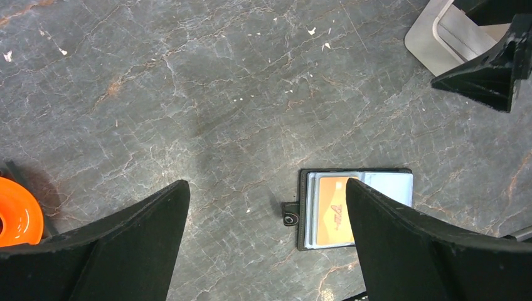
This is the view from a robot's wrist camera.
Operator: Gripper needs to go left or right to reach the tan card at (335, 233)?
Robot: Right.
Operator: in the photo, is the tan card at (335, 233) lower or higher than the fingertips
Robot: Lower.
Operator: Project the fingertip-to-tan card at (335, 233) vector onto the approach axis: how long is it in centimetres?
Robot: Around 6 cm.
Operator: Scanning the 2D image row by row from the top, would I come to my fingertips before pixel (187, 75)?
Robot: No.
